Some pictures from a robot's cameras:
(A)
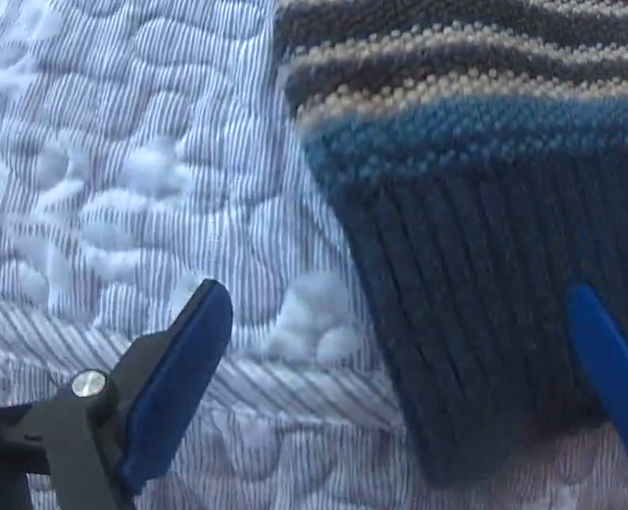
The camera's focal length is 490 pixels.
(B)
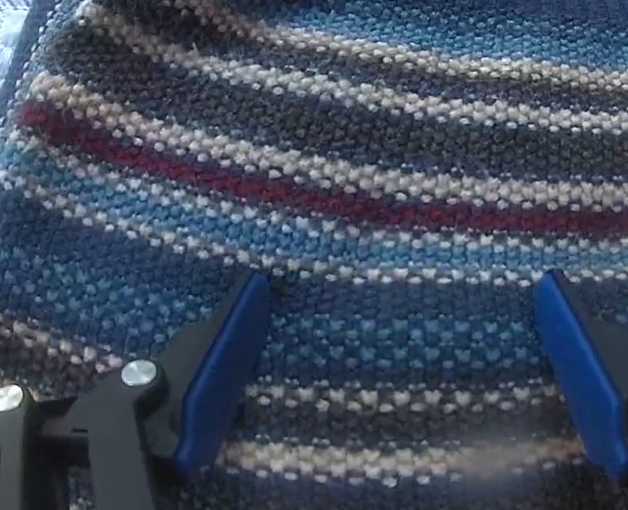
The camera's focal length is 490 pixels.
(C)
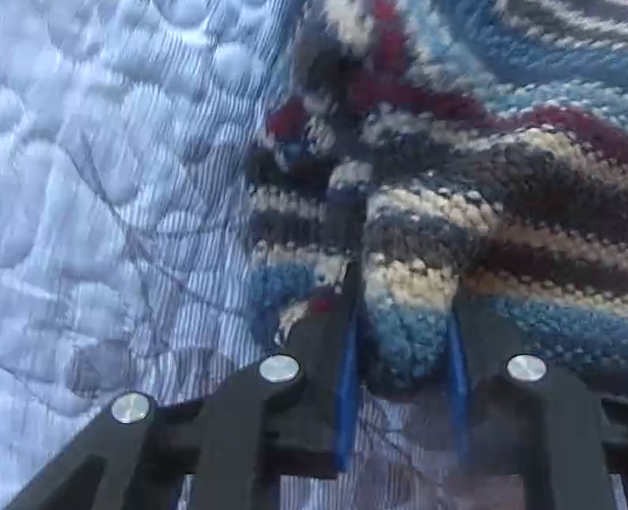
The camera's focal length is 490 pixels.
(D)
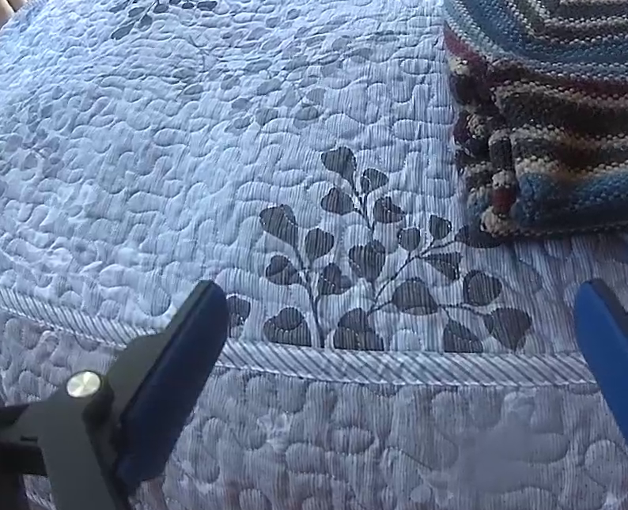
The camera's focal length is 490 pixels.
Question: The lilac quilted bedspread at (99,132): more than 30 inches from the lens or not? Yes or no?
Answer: No

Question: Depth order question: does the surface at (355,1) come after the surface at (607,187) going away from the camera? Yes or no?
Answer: Yes

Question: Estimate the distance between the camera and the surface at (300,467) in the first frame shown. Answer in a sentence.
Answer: The depth of the surface at (300,467) in the first frame shown is 5.1 inches.

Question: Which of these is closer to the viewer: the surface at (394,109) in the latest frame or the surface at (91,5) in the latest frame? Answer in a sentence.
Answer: Looking at the surface at (394,109) in the latest frame and the surface at (91,5) in the latest frame, what sits nearer the lens is the surface at (394,109) in the latest frame.

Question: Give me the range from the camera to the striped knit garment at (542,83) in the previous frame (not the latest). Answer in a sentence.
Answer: Measured from the camera, the striped knit garment at (542,83) in the previous frame (not the latest) is 5.1 inches away.

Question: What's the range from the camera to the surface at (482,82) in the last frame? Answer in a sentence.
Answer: Measured from the camera, the surface at (482,82) in the last frame is 10.1 inches away.

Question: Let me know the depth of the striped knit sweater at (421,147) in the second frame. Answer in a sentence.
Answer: The striped knit sweater at (421,147) in the second frame lies at roughly 5.1 inches from the camera.

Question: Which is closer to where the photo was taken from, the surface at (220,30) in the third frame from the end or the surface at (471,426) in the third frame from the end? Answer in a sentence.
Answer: Between the surface at (220,30) in the third frame from the end and the surface at (471,426) in the third frame from the end, the one more in the foreground is the surface at (471,426) in the third frame from the end.

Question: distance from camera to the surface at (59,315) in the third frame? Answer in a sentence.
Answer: Along the camera's viewing axis, the surface at (59,315) in the third frame is 4.9 inches out.

